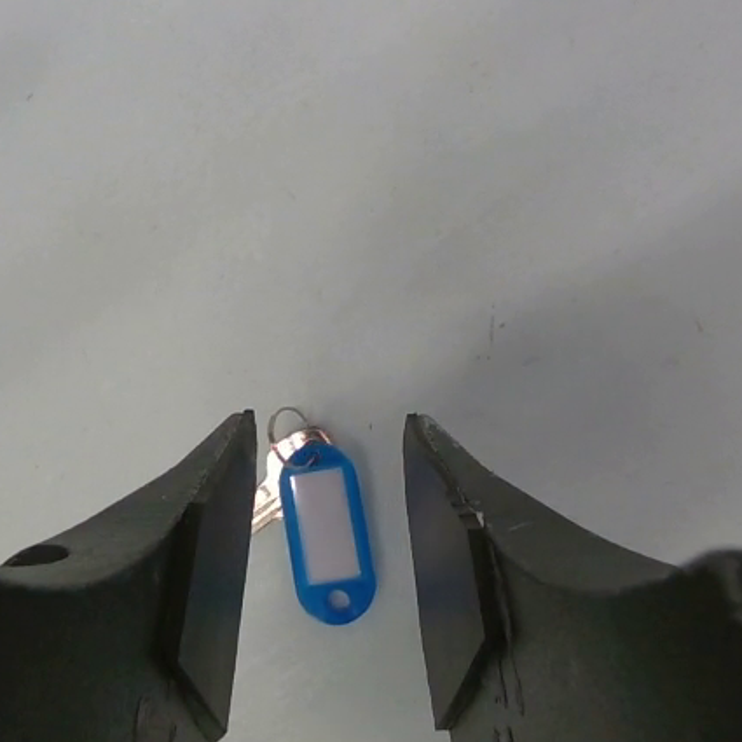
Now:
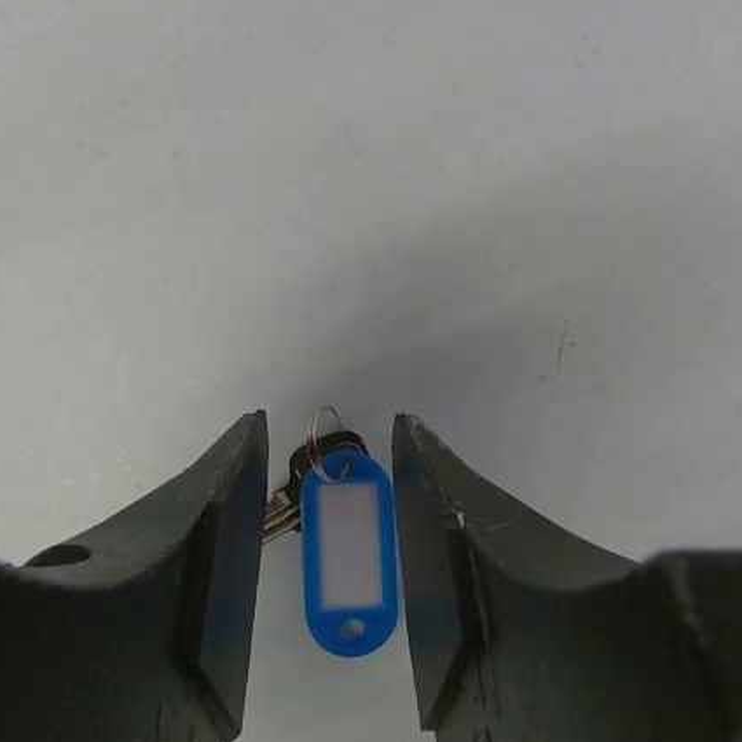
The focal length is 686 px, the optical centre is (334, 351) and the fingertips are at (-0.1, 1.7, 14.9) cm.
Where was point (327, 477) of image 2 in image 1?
[293, 466]
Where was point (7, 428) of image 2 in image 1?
[50, 461]
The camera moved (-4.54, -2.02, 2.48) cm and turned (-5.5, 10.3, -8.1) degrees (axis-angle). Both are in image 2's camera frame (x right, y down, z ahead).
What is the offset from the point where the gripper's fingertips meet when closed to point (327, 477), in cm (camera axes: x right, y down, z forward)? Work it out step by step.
Match in image 1: (293, 466)
Lens distortion: small
With the camera's turn undone = (293, 466) rotated by (5.5, -10.3, 8.1) degrees = (156, 386)
Parallax in x = 156 - 327 = -171 px
Pixels from centre = 156 - 334 = -178 px
Depth = (focal length · move right - pixels from centre · move ahead) / parallax = (686 · (-4.54) - (-178) · 2.48) / (-171) = (-3114.44 - (-441.44)) / (-171) = -2673 / (-171) = 15.6 cm
Right of the camera = (x - centre x) · depth / focal length = (327 - 334) · 15.6 / 686 = -0.2 cm
Down from the camera = (y - centre y) · depth / focal length = (477 - 351) · 15.6 / 686 = 2.9 cm
Offset = (right, down, depth) - fingertips = (-0.2, 2.9, 15.6) - (-0.1, 1.7, 14.9) = (-0.1, 1.2, 0.7) cm
Would the fingertips close on that exact spot? maybe
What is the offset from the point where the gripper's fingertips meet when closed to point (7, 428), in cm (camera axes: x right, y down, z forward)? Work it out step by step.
Match in image 1: (50, 461)
Lens distortion: small
With the camera's turn undone = (50, 461) rotated by (5.5, -10.3, 8.1) degrees = (-114, 348)
Parallax in x = -114 - 7 = -121 px
Pixels from centre = -114 - 334 = -448 px
Depth = (focal length · move right - pixels from centre · move ahead) / parallax = (686 · (-4.54) - (-448) · 2.48) / (-121) = (-3114.44 - (-1111.04)) / (-121) = -2003.4 / (-121) = 16.6 cm
Right of the camera = (x - centre x) · depth / focal length = (7 - 334) · 16.6 / 686 = -7.9 cm
Down from the camera = (y - centre y) · depth / focal length = (428 - 351) · 16.6 / 686 = 1.9 cm
Offset = (right, down, depth) - fingertips = (-7.9, 1.9, 16.6) - (-0.1, 1.7, 14.9) = (-7.8, 0.2, 1.7) cm
Would the fingertips close on that exact spot? no
